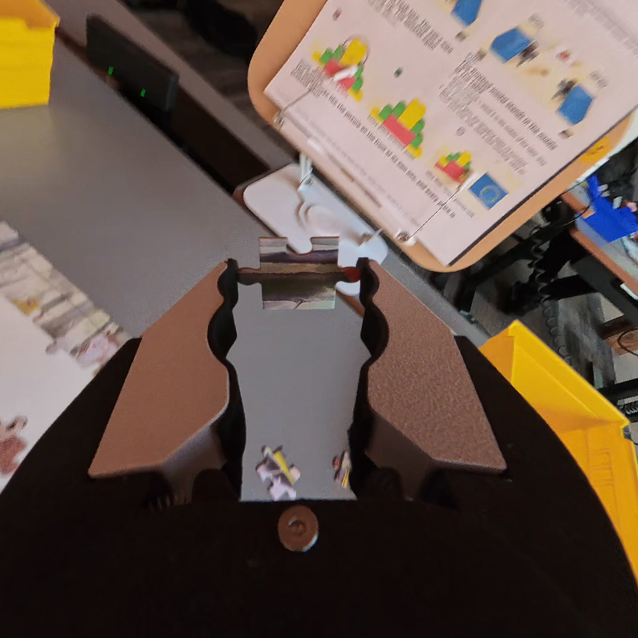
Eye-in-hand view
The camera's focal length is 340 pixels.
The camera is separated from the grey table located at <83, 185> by 35.6 centimeters.
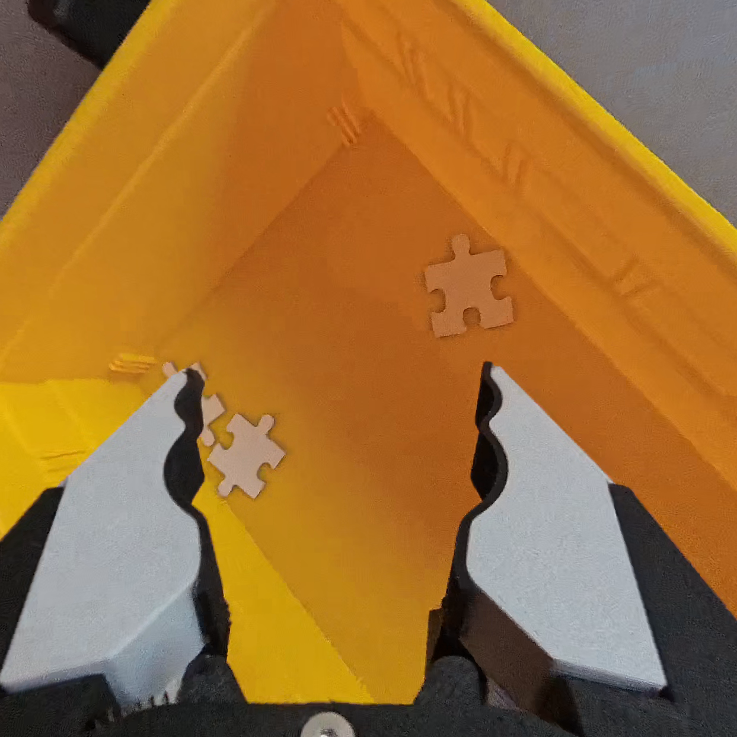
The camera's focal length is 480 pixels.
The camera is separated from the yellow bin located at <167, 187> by 18.4 centimeters.
